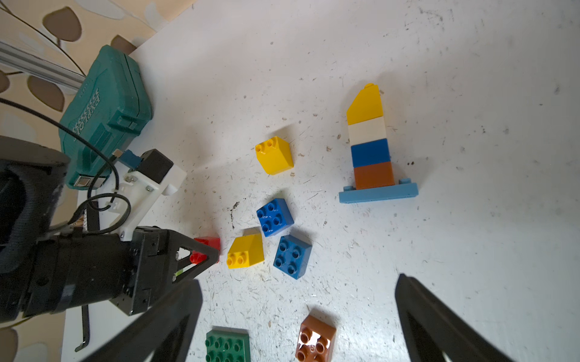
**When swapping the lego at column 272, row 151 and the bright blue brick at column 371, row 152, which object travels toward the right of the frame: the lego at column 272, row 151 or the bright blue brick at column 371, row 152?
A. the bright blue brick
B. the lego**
B. the lego

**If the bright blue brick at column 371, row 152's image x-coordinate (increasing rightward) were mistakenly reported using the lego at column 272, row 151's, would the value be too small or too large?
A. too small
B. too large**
A. too small

